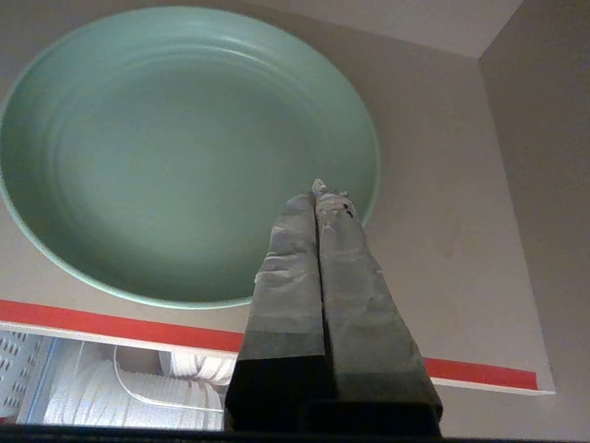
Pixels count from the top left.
Question: How far away does the red-edged shelf located at [70, 320] sit from the point where this was shot?
Answer: roughly 7.1 in

Question: Looking at this photo, is pixel [404, 56] farther from the camera than pixel [140, 23]? Return a boolean.
Answer: true

Question: Camera-to-pixel [430, 325] range?
Answer: roughly 8.6 in

Question: Along the viewing direction, how far away is pixel [527, 210]?
Answer: roughly 10.0 in

Question: From the camera, how far is pixel [139, 61]?
Answer: roughly 9.9 in

